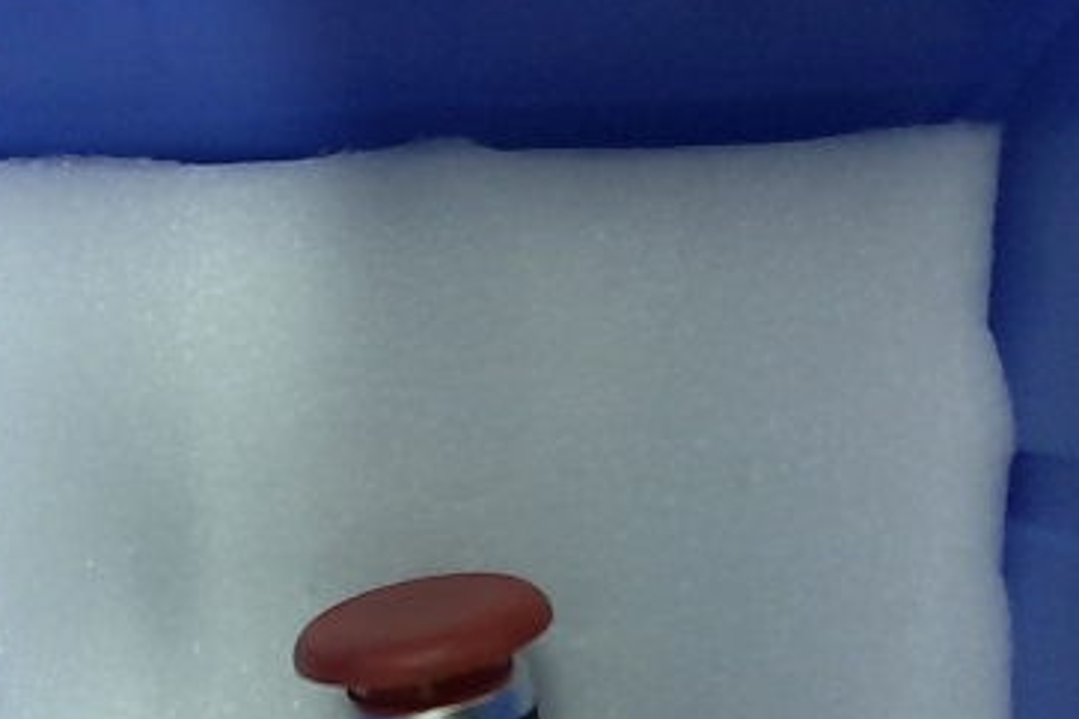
In the camera image, which way should you not move to go from the white foam toward the red button at column 417, row 643, left or right?
[a] left [b] right
=> [b]
To narrow the gap between the white foam and the red button at column 417, row 643 by nudging only the red button at column 417, row 643, which side of the red button at column 417, row 643 do you touch, right or left, in the camera's view?
[a] right [b] left
=> [b]
If a scanner read this picture from top to bottom, which of the red button at column 417, row 643 or the white foam would get scanned first?
[a] the white foam [b] the red button
=> [a]
